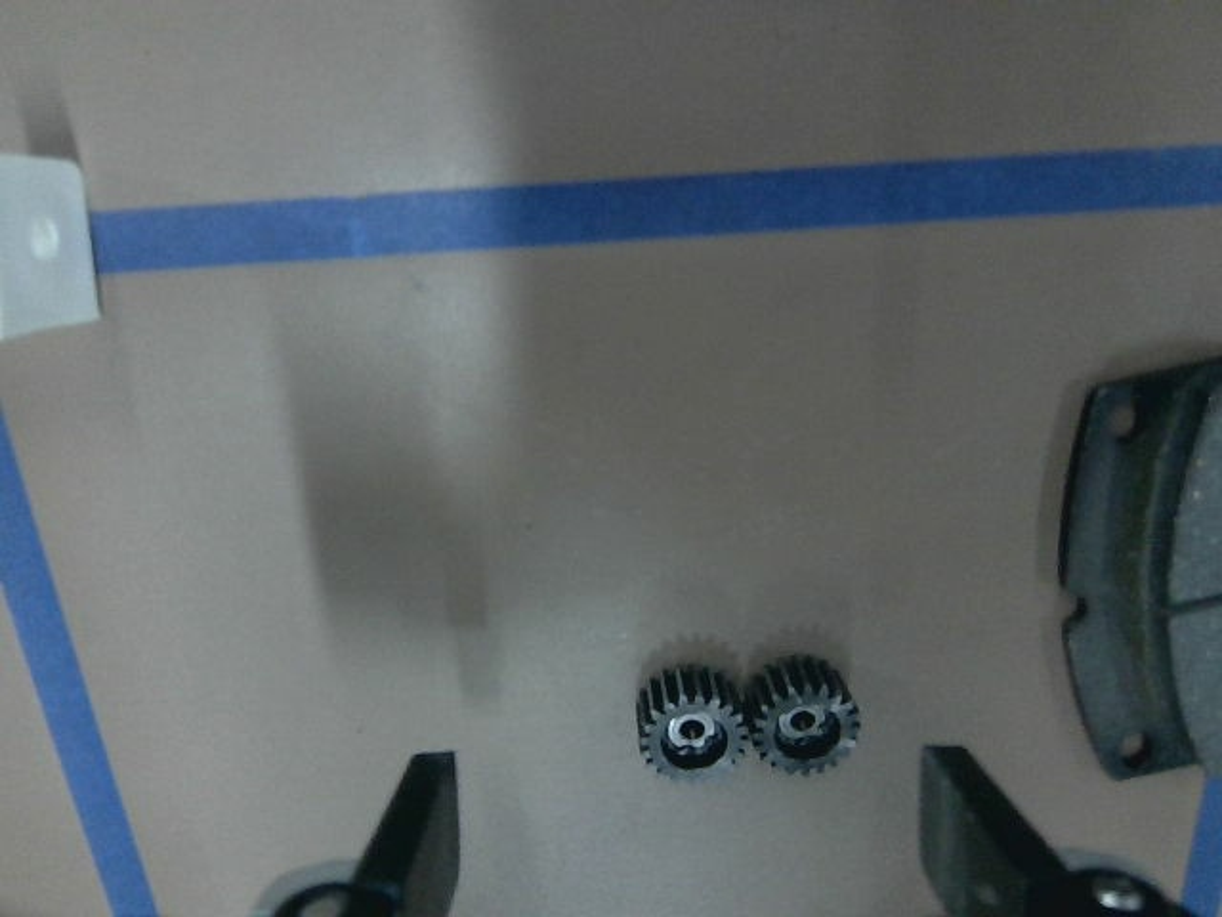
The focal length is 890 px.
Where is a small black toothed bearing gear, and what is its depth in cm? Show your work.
Position in the image: (690, 707)
Endpoints: (680, 668), (700, 779)
Span in the image = √((700 - 680)² + (779 - 668)²) = 113 px
Physical span ≈ 2.3 cm
Depth = focal length × physical span / span in the image = 890 × 2.3 / 113 = 18.1 cm
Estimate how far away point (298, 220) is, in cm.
14.8
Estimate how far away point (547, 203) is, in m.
0.149
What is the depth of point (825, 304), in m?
0.157
